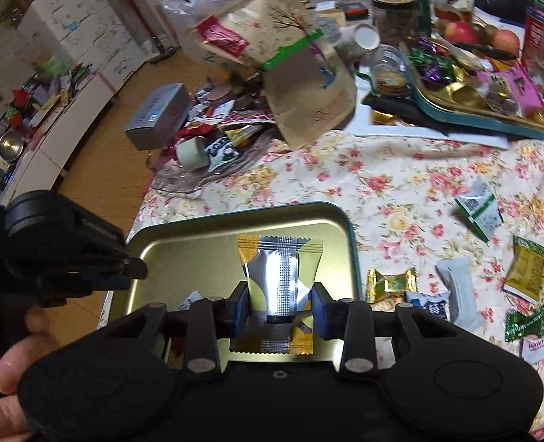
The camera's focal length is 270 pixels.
Query: As seen in the photo, which lies farther from the camera: point 162,166 or point 401,96? Return JSON.
Result: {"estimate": "point 162,166"}
Query: what is distance between point 153,262 and point 495,135
Answer in cm. A rough figure will do. Return JSON.
Result: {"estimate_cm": 50}
Query: How far are point 401,96 and point 274,281 from each other, in cm? A rough figure will do. Return JSON.
Result: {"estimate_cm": 33}
Query: How far away from the viewer does point 274,281 sit, in cm? A rough figure will do. Return JSON.
Result: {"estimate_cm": 13}
Query: I wonder if point 474,167 is further away from the camera than point 153,262. Return JSON.
Result: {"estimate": false}
Query: Which of point 495,135 or point 404,26 is the shorter distance from the camera? Return JSON.
Result: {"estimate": "point 495,135"}
Query: what is distance between point 474,167 and point 162,166
Answer in cm. A rough figure will do. Return JSON.
Result: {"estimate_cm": 47}
